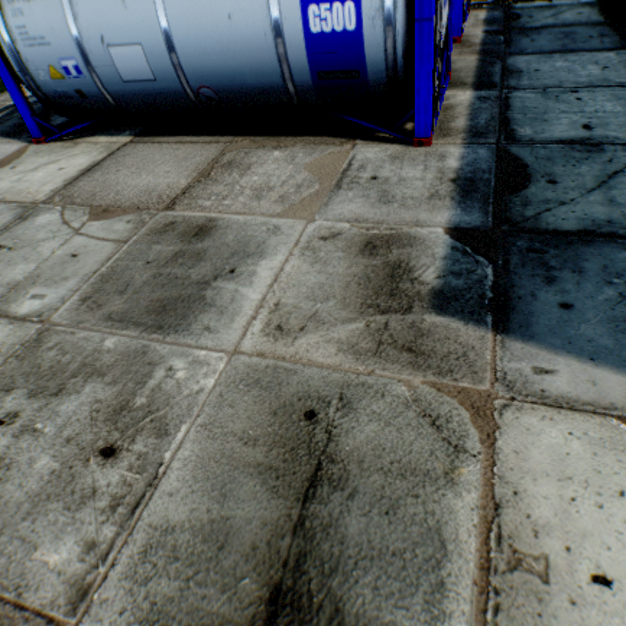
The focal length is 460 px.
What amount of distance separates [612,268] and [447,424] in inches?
84.5

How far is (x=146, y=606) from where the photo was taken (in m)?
2.50

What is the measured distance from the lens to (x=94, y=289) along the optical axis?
4618mm

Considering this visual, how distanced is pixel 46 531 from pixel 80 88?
6827 mm

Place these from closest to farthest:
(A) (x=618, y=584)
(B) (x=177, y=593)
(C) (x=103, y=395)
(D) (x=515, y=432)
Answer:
(A) (x=618, y=584), (B) (x=177, y=593), (D) (x=515, y=432), (C) (x=103, y=395)

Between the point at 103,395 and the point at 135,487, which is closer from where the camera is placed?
the point at 135,487

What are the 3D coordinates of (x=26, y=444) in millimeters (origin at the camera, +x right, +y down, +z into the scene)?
(-2020, 920, 3356)

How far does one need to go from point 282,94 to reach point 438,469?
544 centimetres

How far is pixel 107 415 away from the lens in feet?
11.3

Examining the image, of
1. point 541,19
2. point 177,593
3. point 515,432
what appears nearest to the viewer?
point 177,593

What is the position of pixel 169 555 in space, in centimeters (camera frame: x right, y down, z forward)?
(-79, 134, 267)

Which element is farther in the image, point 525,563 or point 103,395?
point 103,395

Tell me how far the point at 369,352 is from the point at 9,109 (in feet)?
36.1

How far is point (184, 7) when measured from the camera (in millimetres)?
5747

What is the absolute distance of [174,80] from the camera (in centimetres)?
655

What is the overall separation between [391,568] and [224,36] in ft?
20.2

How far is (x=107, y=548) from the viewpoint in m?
2.75

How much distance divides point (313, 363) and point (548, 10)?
11.7 metres

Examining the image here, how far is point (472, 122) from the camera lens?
6.38 meters

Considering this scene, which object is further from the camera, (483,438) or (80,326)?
(80,326)

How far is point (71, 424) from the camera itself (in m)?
3.43

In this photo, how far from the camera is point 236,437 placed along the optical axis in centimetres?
316

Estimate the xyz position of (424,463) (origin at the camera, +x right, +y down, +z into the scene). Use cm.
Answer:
(67, 90, 285)
